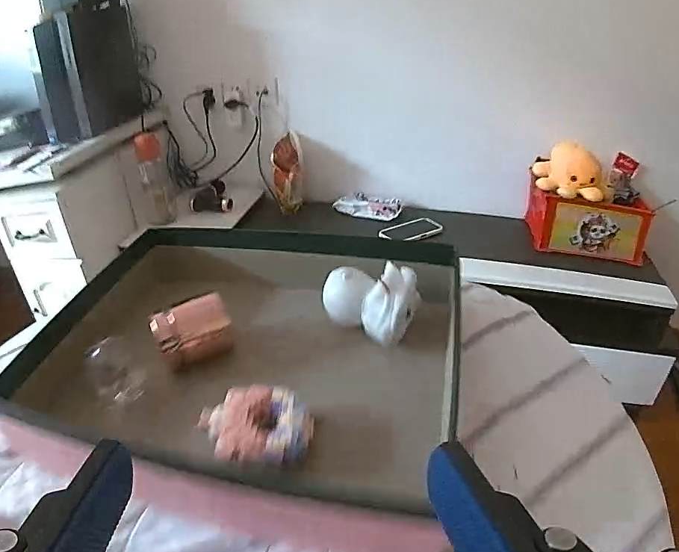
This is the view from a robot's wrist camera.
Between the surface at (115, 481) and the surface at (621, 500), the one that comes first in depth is the surface at (115, 481).
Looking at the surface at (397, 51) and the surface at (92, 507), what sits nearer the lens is the surface at (92, 507).
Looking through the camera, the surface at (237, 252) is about 39.9 centimetres away.
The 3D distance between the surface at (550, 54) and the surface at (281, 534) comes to 126.8 centimetres.
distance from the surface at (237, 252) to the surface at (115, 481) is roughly 32.0 centimetres
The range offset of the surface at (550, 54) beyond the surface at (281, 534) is 84.6 centimetres.
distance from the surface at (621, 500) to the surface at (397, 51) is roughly 117.6 centimetres
